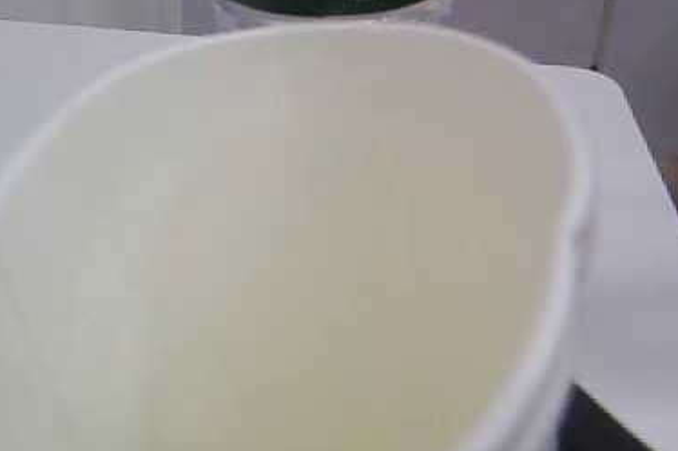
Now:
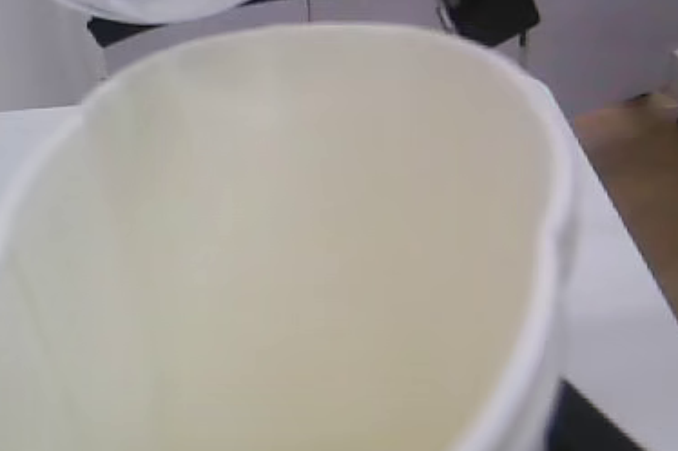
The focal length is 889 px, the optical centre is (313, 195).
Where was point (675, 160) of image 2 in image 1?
out of view
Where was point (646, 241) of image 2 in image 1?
out of view
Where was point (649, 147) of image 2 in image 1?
out of view
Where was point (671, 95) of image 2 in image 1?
out of view
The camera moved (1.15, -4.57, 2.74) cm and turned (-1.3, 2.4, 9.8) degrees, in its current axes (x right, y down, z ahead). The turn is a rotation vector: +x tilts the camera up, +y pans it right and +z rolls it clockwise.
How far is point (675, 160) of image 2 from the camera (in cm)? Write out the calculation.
Same point in image 1: out of view, so can't triangulate
Estimated depth ≈ 170.3 cm
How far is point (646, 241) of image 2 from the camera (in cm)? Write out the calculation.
Same point in image 1: out of view, so can't triangulate
Estimated depth ≈ 150.3 cm
